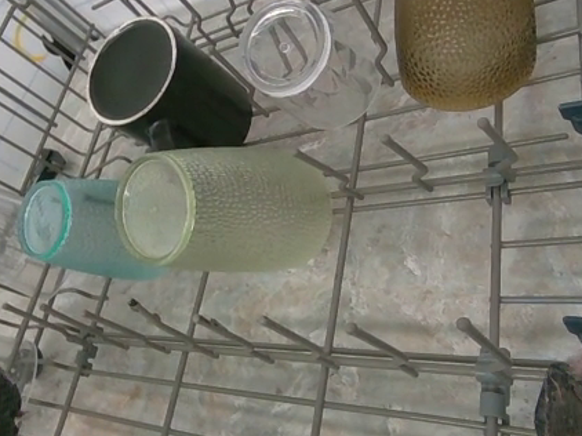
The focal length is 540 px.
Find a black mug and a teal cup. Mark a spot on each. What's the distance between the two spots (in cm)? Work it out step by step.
Black mug: at (168, 88), depth ~ 34.5 cm
Teal cup: at (79, 228), depth ~ 35.1 cm
Gap in the image plane ~ 10.7 cm
Depth gap = 35.1 - 34.5 = 0.6 cm
Distance = sqrt(gap in the image plane**2 + depth gap**2) = sqrt(10.7**2 + 0.6**2) = 10.7 cm
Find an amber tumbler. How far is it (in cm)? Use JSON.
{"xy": [465, 6], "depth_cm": 24.2}
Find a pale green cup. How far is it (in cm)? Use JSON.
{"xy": [231, 211], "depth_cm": 27.7}
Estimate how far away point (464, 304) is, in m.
0.30
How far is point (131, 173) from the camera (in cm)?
28.5
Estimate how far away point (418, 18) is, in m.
0.26
